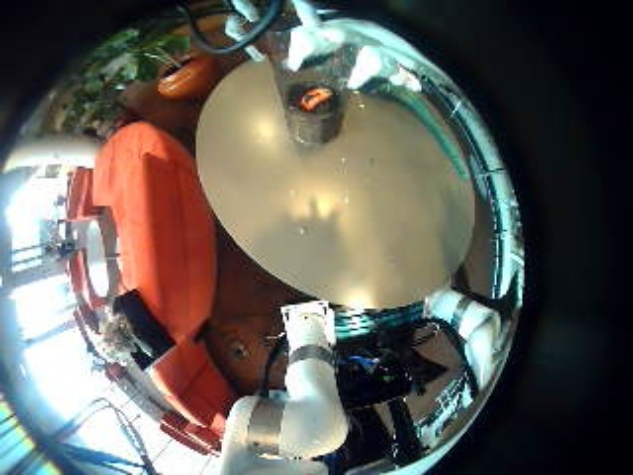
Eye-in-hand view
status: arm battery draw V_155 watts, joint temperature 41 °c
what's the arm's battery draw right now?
the arm's battery draw is V_155 watts.
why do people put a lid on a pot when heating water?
a lid traps the heat so the water boils sooner.
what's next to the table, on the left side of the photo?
a red-orange padded seat
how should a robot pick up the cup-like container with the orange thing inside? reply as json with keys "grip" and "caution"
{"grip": "hold it gently around the sides", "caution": "keep it upright so the contents don't fall out"}
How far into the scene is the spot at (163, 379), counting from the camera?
Roughly 80.6 centimetres.
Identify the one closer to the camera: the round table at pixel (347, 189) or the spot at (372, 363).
The round table at pixel (347, 189).
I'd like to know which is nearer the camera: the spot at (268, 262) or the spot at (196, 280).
The spot at (268, 262).
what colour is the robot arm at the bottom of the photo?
mostly white
